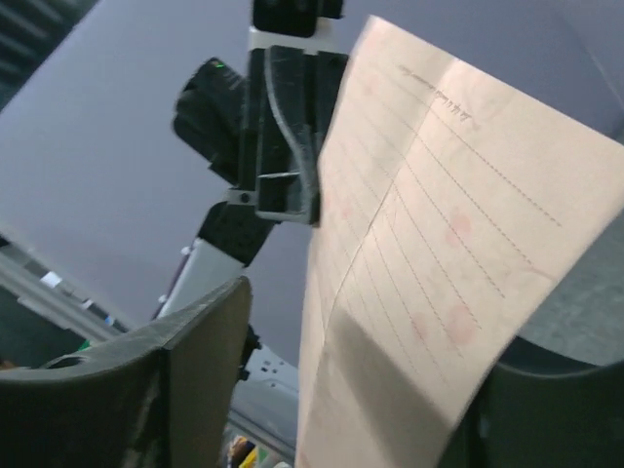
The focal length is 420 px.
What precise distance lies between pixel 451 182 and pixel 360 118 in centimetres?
7.1

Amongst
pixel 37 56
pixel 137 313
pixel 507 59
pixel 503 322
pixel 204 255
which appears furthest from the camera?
pixel 37 56

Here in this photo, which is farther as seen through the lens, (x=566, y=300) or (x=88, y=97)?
(x=88, y=97)

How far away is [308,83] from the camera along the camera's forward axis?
0.801 feet

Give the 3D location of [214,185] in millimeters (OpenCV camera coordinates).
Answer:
(-186, -92, 826)

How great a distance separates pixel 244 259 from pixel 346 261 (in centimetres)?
27.6

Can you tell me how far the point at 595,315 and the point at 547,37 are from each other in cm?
54.5

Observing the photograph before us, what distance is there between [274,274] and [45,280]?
1.514 ft

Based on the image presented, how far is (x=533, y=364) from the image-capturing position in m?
0.066

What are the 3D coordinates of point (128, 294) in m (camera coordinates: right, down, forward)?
(-0.363, 0.121, 0.870)

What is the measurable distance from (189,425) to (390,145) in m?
0.091

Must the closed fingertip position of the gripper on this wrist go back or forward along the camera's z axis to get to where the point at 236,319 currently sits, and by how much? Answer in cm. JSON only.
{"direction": "back", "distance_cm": 1.9}

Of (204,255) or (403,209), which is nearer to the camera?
(403,209)

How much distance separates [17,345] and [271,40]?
0.912 m

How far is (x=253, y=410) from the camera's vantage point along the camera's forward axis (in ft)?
2.938

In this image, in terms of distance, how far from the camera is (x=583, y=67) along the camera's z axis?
80.4 centimetres

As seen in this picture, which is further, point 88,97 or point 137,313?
point 137,313

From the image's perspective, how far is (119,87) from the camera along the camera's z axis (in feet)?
2.582

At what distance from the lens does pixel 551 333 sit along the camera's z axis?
24.50 inches

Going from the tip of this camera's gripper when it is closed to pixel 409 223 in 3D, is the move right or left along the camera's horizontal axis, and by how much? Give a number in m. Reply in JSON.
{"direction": "right", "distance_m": 0.019}

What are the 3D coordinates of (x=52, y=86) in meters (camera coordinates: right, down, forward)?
(-0.467, -0.266, 0.795)

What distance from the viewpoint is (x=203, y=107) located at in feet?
1.085

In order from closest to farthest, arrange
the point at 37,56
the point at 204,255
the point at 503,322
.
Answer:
the point at 503,322 < the point at 204,255 < the point at 37,56

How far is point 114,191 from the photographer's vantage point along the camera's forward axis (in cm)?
82.6

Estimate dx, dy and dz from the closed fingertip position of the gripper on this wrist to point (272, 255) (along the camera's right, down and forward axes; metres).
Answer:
(-0.081, 0.024, 0.676)

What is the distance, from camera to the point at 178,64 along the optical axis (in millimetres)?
774

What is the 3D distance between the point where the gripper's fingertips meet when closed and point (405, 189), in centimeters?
5.0
